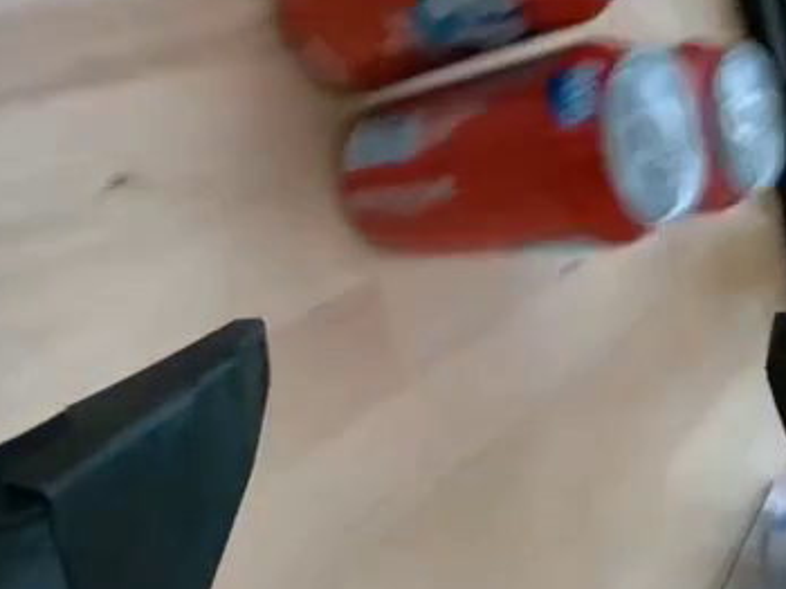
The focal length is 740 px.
What's the approach-axis offset to the red can @ (609, 140) from the fingertips (inches)? Round it. Number only.
4
Say whether the arm needs to shift left or right to align with the red can @ (609, 140).
right
